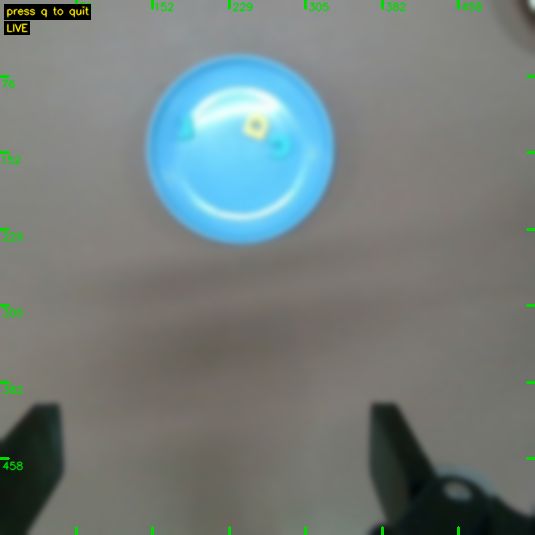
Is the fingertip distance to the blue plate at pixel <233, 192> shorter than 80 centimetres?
yep
